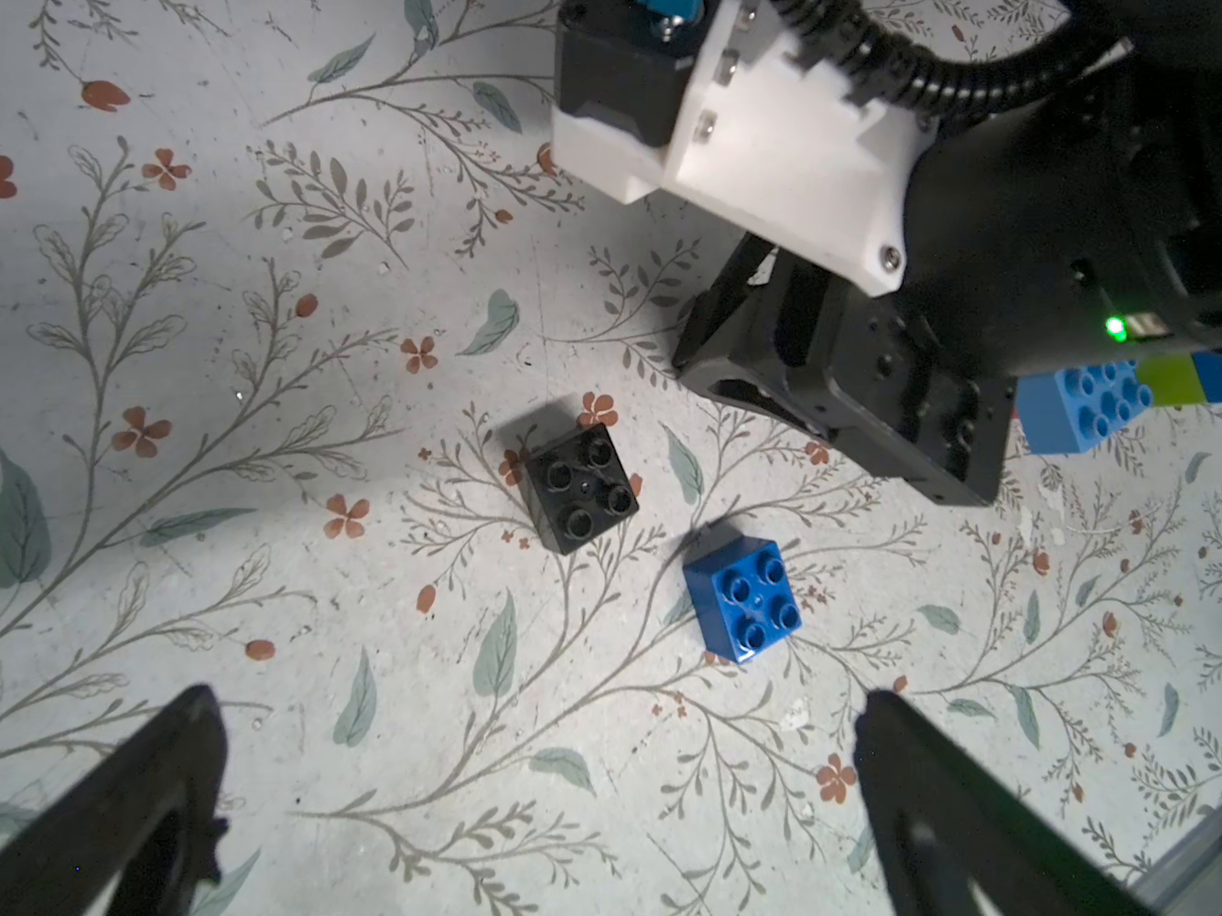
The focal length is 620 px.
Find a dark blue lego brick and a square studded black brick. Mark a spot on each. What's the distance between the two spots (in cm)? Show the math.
Dark blue lego brick: at (737, 581), depth ≈ 21.9 cm
Square studded black brick: at (578, 478), depth ≈ 20.4 cm
Gap across the image ≈ 6.8 cm
Depth gap = 21.9 - 20.4 = 1.5 cm
Distance = √(gap across the image² + depth gap²) = √(6.8² + 1.5²) = 7.0 cm
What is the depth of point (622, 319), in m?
0.24
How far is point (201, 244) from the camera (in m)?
0.19
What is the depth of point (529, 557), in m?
0.21
